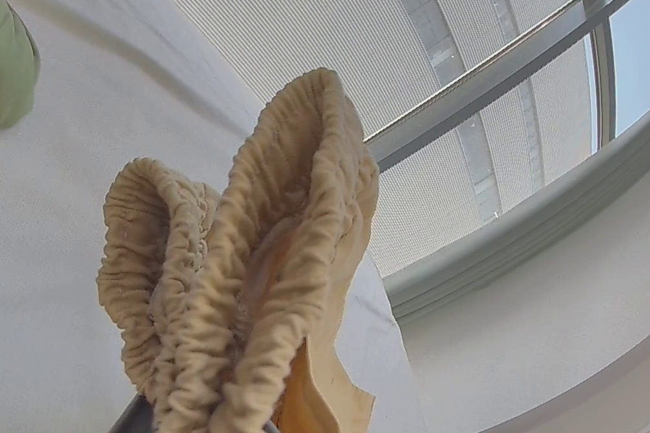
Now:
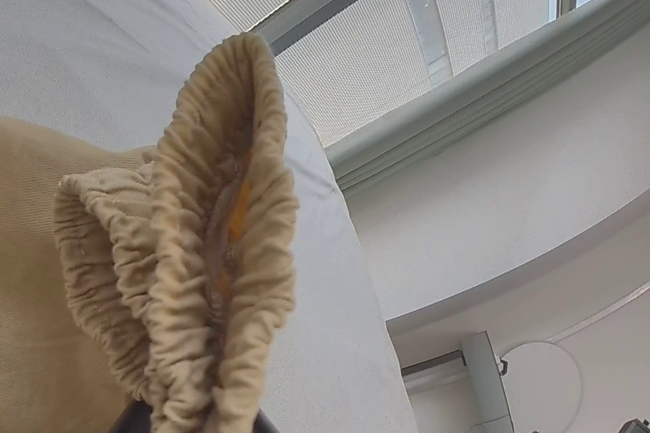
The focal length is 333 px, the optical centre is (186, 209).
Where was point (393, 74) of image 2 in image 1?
[447, 213]
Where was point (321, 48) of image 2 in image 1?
[384, 190]
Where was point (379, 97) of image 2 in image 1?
[433, 234]
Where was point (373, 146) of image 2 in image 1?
[426, 279]
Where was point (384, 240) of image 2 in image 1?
[431, 369]
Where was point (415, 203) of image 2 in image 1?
[462, 335]
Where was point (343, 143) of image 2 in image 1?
[397, 276]
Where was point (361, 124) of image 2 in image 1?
[414, 258]
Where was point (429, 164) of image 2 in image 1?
[477, 296]
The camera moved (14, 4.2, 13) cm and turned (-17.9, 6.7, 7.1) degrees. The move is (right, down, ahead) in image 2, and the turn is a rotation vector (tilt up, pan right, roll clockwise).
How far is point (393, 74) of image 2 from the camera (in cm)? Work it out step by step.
Match in image 1: (447, 213)
Lens distortion: too large to triangulate
Depth by eye: about 131.3 cm
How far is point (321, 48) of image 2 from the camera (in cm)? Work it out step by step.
Match in image 1: (384, 190)
Lens distortion: too large to triangulate
Depth by eye: about 122.4 cm
